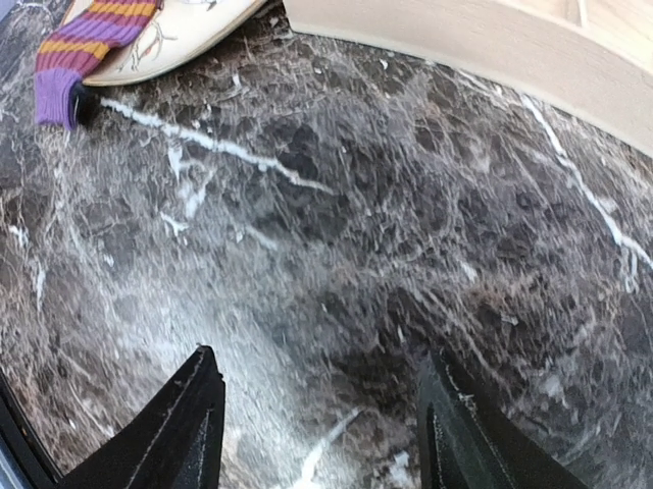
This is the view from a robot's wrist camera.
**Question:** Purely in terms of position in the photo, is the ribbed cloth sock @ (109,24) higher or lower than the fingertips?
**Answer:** higher

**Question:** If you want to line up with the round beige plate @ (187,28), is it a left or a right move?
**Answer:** left

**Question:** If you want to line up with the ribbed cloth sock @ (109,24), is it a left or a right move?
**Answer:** left

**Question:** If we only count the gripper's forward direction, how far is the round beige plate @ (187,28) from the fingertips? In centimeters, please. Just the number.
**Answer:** 17.4

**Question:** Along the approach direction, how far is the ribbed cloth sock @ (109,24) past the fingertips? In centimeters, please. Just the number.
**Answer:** 19.0

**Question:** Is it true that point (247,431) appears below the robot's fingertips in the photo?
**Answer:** yes

